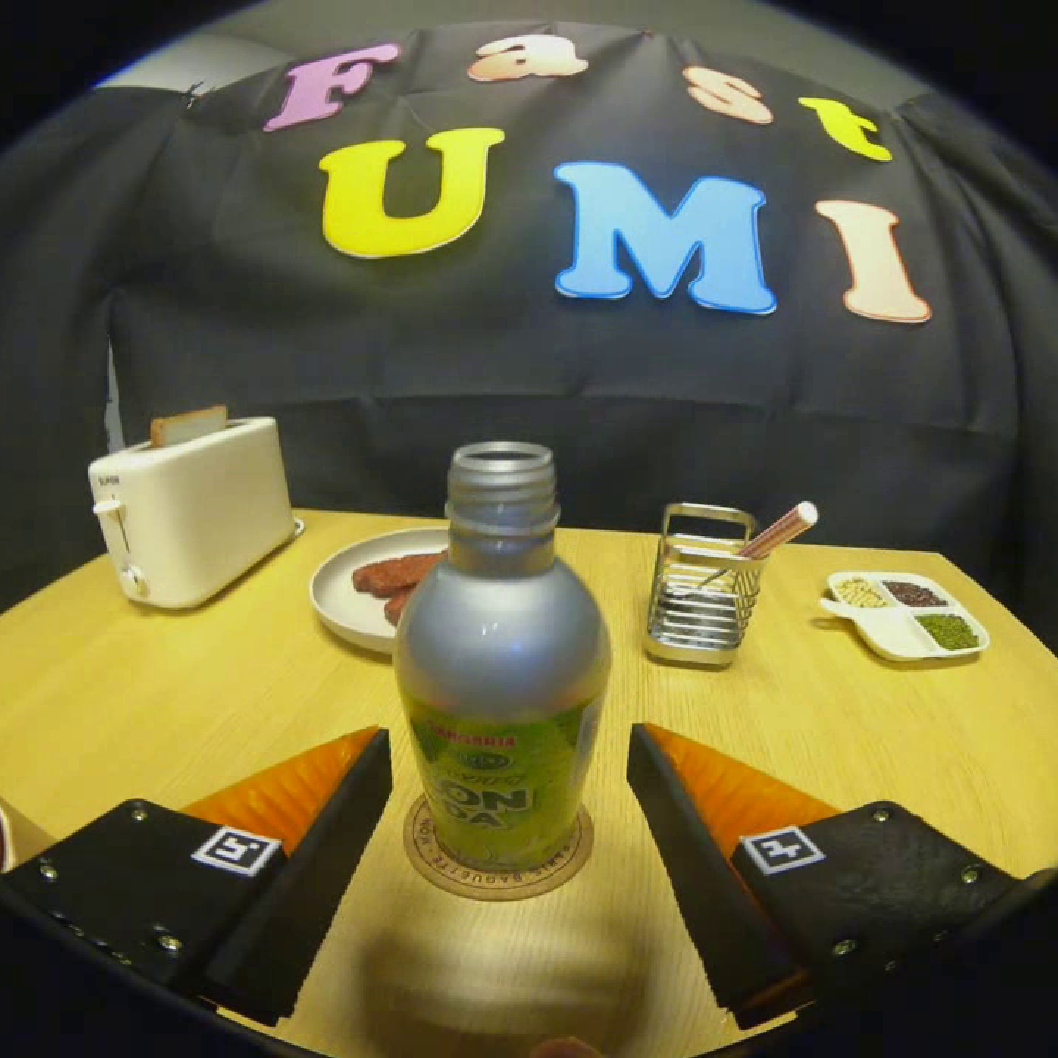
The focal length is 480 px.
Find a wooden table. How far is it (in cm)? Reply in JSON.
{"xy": [155, 691], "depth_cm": 27.5}
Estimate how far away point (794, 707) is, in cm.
26.4
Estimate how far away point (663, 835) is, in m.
0.101
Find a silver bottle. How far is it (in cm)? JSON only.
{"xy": [503, 660], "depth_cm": 10.6}
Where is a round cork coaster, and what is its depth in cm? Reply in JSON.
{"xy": [500, 885], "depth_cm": 15.5}
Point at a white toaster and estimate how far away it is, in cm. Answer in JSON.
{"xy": [194, 507], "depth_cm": 37.3}
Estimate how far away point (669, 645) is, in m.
0.315
